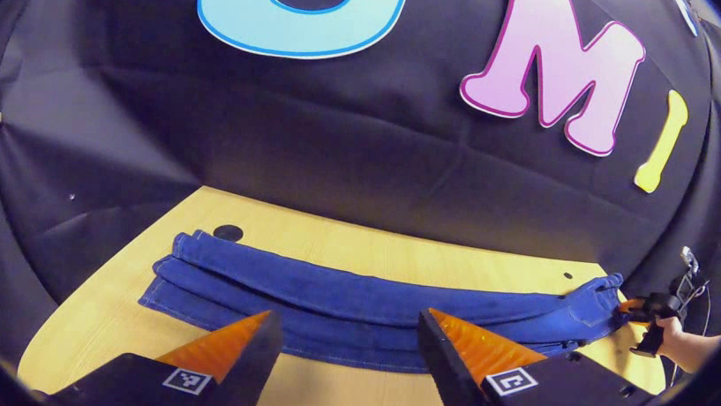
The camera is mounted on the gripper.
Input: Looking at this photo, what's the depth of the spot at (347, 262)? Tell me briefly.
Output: Estimated at 49.9 centimetres.
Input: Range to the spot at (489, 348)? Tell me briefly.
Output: Estimated at 10.4 centimetres.
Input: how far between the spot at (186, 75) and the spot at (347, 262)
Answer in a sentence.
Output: I'd say 46.5 centimetres.
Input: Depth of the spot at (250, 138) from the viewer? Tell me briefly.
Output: Around 45.2 centimetres.
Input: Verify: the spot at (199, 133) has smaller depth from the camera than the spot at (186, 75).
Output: Nope.
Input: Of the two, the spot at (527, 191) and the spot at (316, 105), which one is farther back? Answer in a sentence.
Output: The spot at (527, 191) is more distant.
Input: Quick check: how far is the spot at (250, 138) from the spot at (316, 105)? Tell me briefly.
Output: Roughly 14.7 centimetres.
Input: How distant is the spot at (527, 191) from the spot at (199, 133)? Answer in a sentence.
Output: They're about 62.4 centimetres apart.
